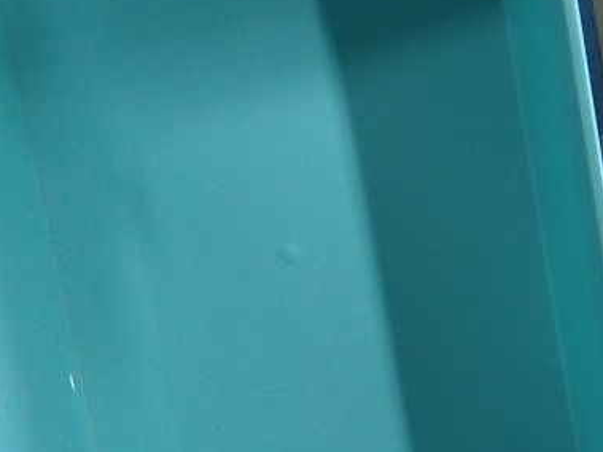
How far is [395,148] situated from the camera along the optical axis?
321 mm

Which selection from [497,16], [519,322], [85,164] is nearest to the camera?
[497,16]

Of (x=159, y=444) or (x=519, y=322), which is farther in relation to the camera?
(x=159, y=444)

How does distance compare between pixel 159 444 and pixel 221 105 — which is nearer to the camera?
pixel 221 105

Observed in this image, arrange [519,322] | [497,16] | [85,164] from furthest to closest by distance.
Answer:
1. [85,164]
2. [519,322]
3. [497,16]

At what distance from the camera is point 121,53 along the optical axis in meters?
0.338

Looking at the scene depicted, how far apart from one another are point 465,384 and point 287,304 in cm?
8.8

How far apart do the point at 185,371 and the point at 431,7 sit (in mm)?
200

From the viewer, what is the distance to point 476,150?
0.314 metres

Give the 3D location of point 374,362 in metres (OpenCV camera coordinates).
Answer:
(0.033, 0.061, 0.339)

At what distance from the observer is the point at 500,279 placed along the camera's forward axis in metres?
0.322

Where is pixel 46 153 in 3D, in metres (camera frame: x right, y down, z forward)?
(-0.117, -0.034, 0.353)

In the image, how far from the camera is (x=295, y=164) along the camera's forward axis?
1.086ft

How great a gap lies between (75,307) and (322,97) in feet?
0.502

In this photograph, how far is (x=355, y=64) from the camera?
12.52 inches

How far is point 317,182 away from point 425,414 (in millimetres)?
116

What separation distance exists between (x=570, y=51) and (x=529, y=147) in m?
0.106

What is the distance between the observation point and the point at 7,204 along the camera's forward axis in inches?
13.42

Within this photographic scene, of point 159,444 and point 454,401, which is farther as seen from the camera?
point 159,444

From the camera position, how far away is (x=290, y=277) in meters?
0.340

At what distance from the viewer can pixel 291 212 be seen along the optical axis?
0.335 meters

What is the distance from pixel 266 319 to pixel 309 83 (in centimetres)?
10.9

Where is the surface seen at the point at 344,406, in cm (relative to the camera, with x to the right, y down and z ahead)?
(2.0, 8.2, 34.5)
